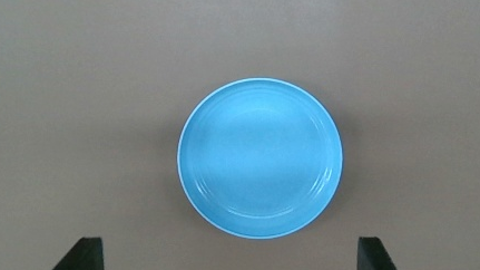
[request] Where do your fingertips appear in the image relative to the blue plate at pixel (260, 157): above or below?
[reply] below
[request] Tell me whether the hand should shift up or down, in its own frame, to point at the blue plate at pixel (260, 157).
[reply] down
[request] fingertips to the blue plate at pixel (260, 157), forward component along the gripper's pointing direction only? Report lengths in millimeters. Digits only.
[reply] 367
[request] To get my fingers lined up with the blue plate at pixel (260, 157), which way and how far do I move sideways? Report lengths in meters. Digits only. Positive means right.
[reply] +0.012
